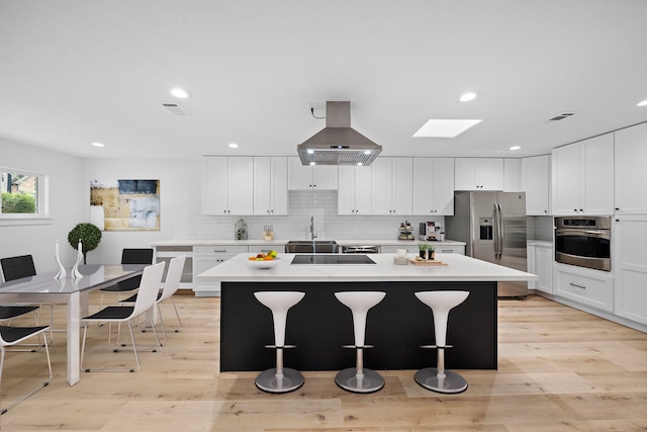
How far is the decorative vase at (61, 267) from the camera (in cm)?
312.7
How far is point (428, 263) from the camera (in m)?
2.947
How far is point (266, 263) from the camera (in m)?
2.660
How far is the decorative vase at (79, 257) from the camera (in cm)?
311.1
